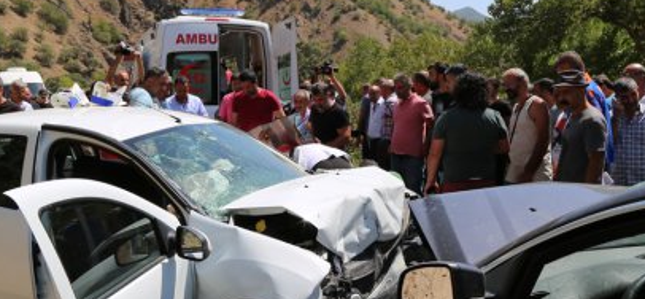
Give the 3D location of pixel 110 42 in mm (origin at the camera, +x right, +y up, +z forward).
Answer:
(-18672, 9446, 58904)

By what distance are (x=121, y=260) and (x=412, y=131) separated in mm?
4642

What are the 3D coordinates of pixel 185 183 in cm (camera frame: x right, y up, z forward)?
(-85, -21, 419)

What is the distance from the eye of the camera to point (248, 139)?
514 cm

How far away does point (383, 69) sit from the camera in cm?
4561

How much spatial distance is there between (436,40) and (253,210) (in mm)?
46575

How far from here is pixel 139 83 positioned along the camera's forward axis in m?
11.0

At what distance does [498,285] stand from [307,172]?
3060 millimetres

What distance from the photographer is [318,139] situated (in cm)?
822

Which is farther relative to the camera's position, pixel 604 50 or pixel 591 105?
pixel 604 50

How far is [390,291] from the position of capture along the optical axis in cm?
266

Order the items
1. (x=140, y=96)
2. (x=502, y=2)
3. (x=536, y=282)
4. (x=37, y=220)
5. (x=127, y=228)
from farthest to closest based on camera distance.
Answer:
(x=502, y=2) > (x=140, y=96) > (x=127, y=228) > (x=37, y=220) > (x=536, y=282)

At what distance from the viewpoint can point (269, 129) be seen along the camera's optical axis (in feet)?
23.2

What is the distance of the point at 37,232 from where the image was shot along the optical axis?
8.72ft

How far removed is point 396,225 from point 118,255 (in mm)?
1902

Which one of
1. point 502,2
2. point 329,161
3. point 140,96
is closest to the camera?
point 329,161

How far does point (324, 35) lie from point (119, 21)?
2198 centimetres

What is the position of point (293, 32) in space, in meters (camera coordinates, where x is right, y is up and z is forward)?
(-0.53, 2.09, 12.00)

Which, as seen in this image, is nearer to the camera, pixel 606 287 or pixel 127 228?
pixel 606 287

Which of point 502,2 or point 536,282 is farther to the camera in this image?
point 502,2

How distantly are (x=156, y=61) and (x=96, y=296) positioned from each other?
8852 millimetres

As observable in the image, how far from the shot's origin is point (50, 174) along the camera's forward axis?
427cm

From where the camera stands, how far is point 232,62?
44.9 ft
